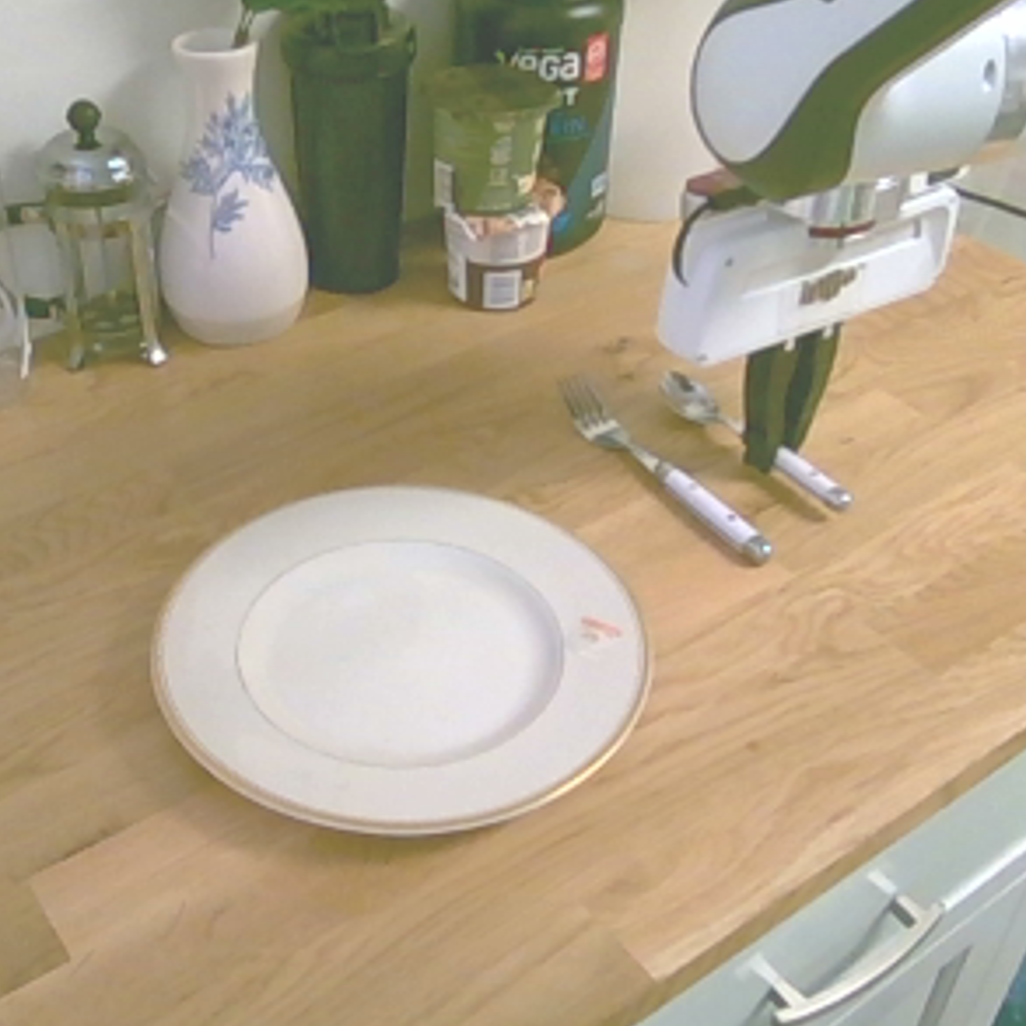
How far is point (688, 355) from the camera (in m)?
0.747
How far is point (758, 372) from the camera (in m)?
0.814
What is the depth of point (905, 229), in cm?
78.8
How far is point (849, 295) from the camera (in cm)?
78.7
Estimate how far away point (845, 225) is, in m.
0.739
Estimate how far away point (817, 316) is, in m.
0.782
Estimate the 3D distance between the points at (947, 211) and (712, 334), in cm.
16.9
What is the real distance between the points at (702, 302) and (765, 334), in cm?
6.0
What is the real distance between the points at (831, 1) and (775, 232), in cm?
20.1
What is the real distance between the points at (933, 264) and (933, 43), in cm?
32.2
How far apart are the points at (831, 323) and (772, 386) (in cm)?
5.0
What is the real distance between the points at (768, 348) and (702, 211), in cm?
11.3
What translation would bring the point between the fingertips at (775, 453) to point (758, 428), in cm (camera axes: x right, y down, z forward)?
-1.6, -1.5, -1.6
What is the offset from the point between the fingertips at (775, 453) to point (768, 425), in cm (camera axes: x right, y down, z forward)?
-1.3, -1.6, -2.7
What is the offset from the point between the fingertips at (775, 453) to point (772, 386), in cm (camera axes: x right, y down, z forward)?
-1.7, -3.8, -4.8
